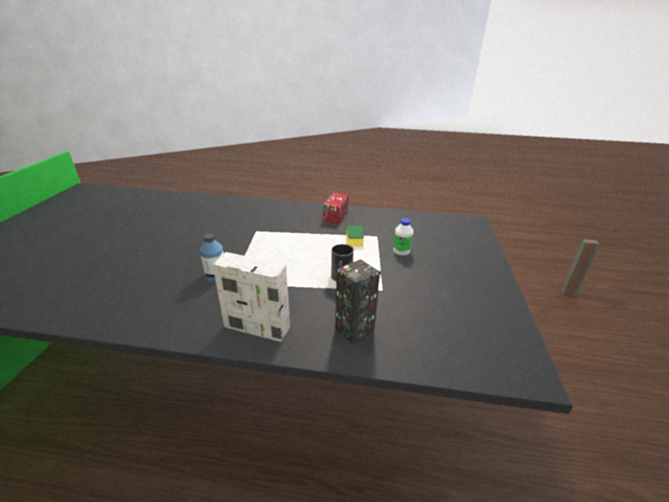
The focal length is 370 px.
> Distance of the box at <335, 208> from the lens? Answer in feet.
4.7
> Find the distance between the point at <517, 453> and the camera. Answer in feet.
4.3
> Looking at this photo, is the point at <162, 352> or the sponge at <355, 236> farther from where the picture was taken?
sponge at <355, 236>
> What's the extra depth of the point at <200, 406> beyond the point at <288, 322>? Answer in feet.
1.6
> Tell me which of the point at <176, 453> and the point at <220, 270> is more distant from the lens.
point at <176, 453>
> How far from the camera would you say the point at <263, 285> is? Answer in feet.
2.8
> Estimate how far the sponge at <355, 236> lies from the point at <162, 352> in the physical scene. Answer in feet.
2.3
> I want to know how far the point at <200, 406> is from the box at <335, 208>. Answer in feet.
3.1
